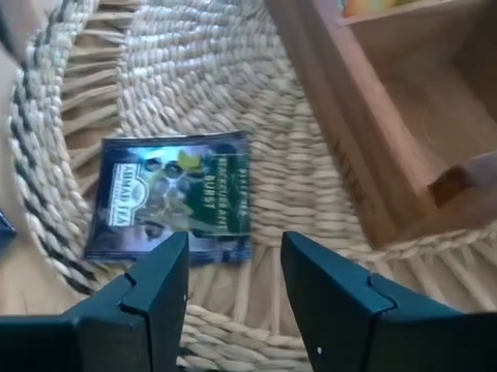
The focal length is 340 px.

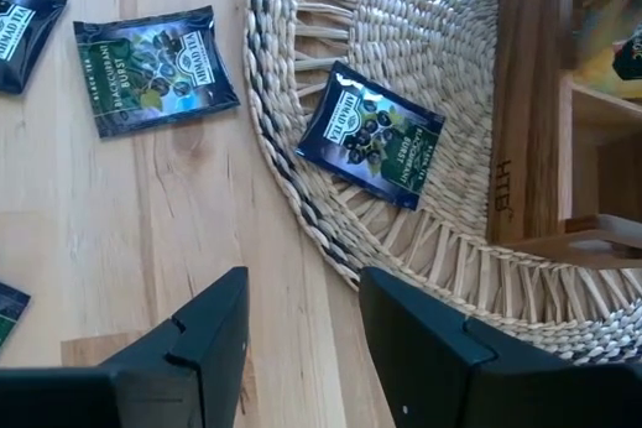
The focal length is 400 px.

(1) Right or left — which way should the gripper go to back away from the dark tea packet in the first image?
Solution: right
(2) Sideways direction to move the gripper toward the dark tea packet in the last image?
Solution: left
